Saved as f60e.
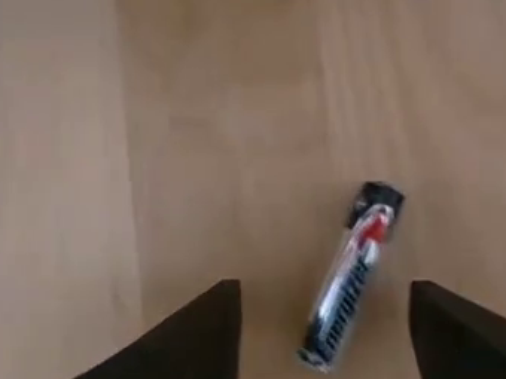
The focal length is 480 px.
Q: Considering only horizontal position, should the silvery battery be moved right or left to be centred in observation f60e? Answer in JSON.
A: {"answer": "left"}
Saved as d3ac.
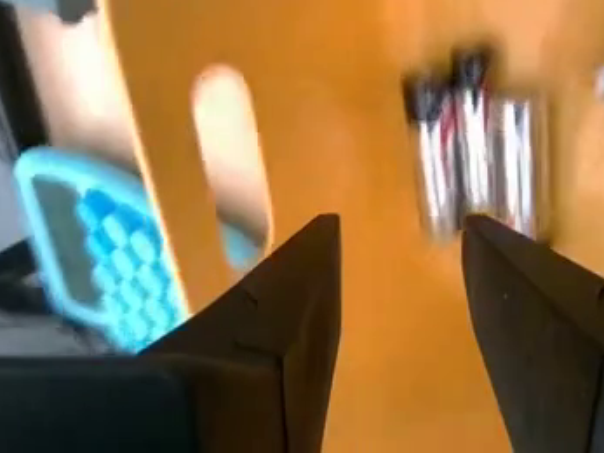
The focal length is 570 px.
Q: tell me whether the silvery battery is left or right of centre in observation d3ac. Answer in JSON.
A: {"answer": "right"}
